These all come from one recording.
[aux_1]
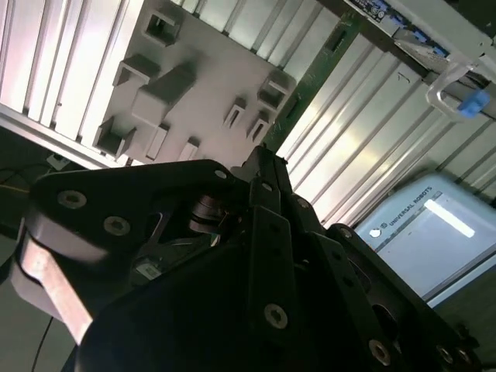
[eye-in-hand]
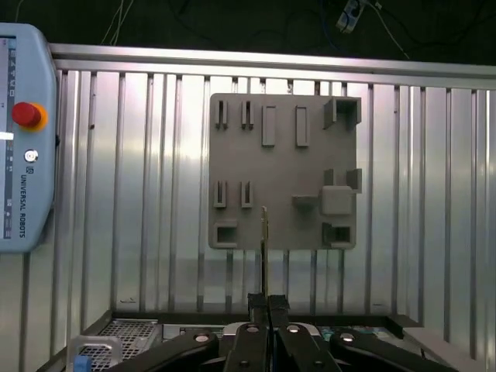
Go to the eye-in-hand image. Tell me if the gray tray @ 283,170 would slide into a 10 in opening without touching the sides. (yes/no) Yes
